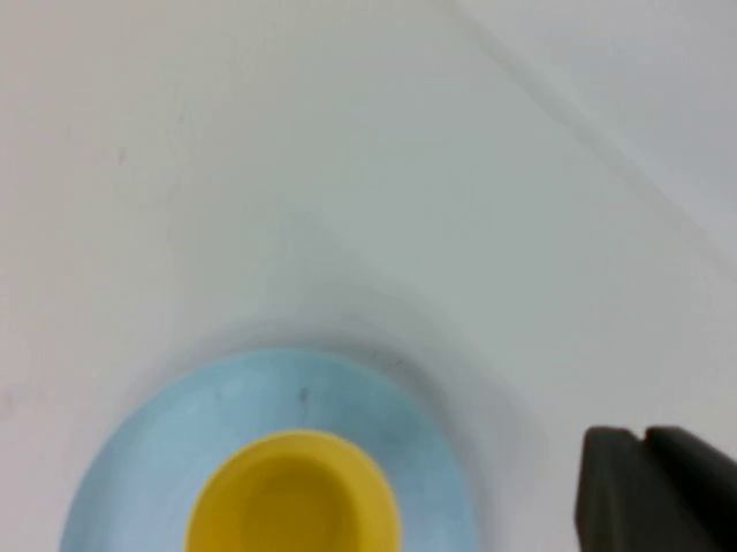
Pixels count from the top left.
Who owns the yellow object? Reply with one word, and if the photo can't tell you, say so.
Unknown

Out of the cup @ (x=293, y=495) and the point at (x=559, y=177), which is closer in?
The cup @ (x=293, y=495).

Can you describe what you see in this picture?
A yellow cup sits on a light blue plate on a pale surface, with part of a dark gripper visible in the lower right corner.

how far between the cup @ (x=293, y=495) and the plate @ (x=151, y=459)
~6.8 cm.

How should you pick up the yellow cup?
Grip it gently by its rim or sides and lift it straight up.

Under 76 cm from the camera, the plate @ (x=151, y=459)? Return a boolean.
True

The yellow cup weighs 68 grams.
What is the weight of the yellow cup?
The yellow cup weighs 68 grams.

